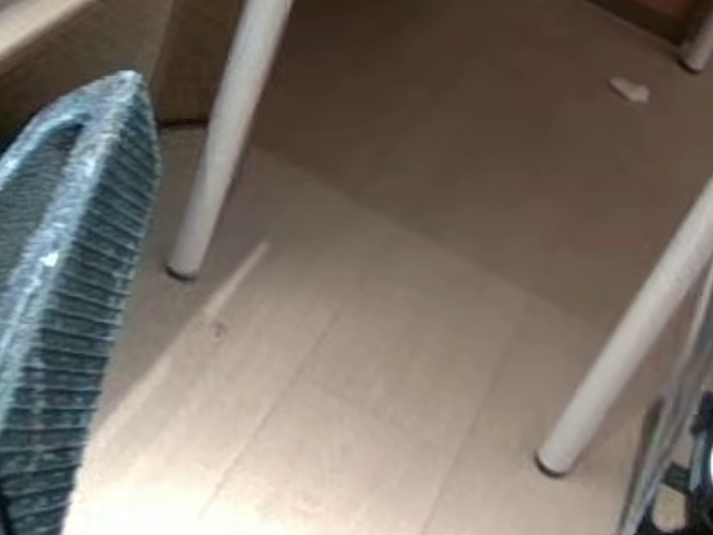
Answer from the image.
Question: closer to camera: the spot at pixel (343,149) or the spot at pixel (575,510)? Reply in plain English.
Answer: The spot at pixel (575,510), I think.

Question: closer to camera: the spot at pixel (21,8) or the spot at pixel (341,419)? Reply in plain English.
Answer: The spot at pixel (21,8), I think.

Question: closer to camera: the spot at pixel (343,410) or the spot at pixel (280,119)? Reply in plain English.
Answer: The spot at pixel (343,410), I think.

